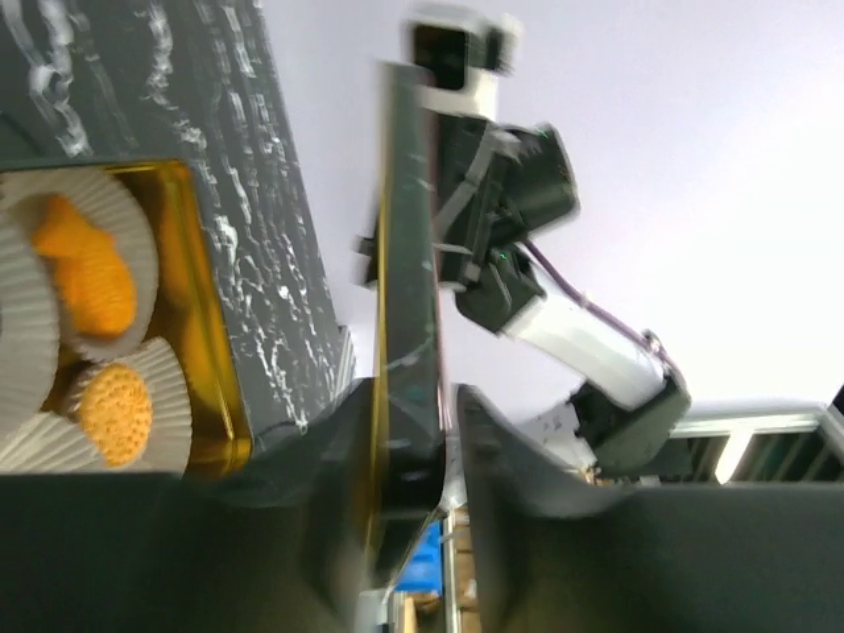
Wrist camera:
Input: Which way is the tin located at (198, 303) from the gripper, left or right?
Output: Left
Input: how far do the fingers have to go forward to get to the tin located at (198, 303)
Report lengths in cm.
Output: ~9.6 cm
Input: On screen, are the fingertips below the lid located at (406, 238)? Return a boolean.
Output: True
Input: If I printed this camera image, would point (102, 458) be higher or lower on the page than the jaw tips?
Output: Lower
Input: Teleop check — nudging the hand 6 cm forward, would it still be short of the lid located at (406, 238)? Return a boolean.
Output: False
